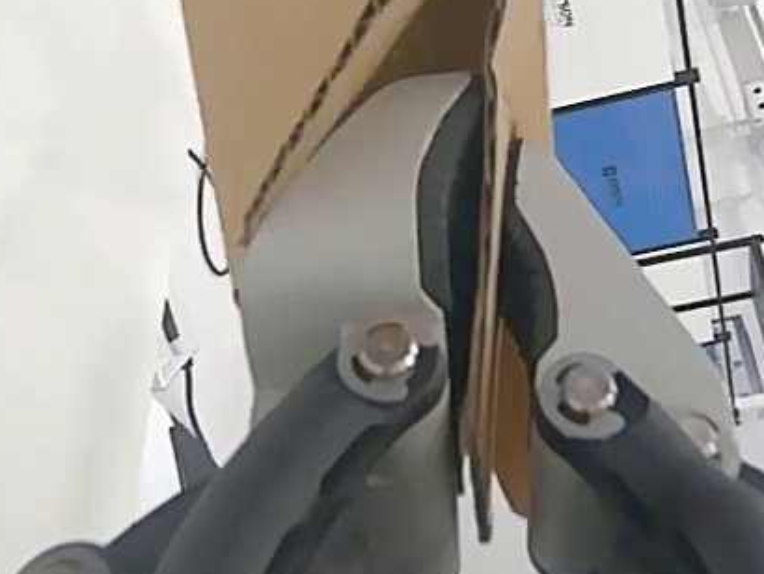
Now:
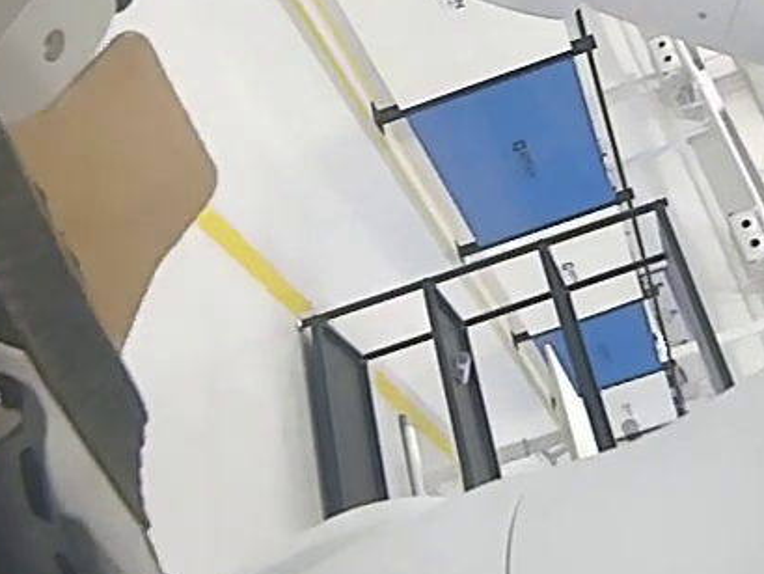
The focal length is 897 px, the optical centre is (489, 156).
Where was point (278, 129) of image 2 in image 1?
hidden
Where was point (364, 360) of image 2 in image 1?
hidden
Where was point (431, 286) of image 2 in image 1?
hidden
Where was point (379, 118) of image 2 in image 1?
hidden
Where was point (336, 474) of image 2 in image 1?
hidden
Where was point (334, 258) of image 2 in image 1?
hidden
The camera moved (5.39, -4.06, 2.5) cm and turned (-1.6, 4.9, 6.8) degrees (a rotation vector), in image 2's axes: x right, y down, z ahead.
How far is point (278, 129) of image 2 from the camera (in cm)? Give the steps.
Match in image 1: hidden, so can't triangulate
Depth by eye ~ 300.9 cm
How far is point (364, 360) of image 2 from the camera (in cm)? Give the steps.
Match in image 1: hidden, so can't triangulate
Depth by eye ~ 280.0 cm
